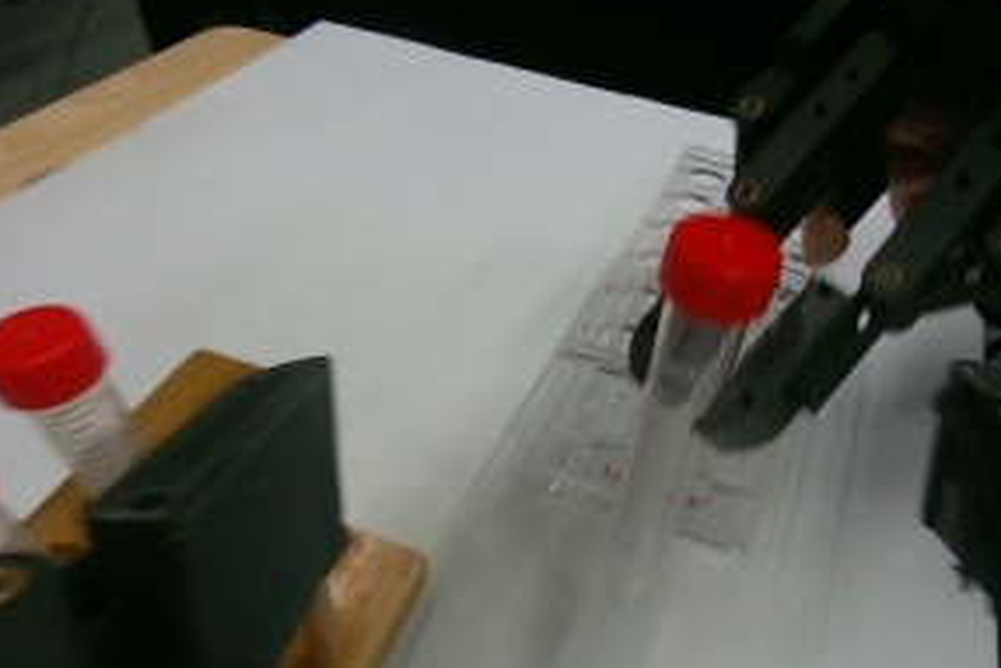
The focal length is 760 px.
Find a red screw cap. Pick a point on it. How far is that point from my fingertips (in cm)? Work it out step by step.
Where the fingertips would meet: at (627, 426), depth ≈ 11.4 cm
Red screw cap: at (719, 264), depth ≈ 13.0 cm
Ahead = object depth − fingertip depth = 13.0 − 11.4 = 1.6 cm
Right of the fingertips ≈ 1.7 cm
Down from the fingertips ≈ -2.7 cm
Straight-line distance = √(ahead² + right² + down²) = √(1.6² + 1.7² + (-2.7)²) = 3.6 cm
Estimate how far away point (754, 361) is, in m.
0.15
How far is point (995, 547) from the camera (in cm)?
8.3
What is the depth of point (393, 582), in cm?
24.4
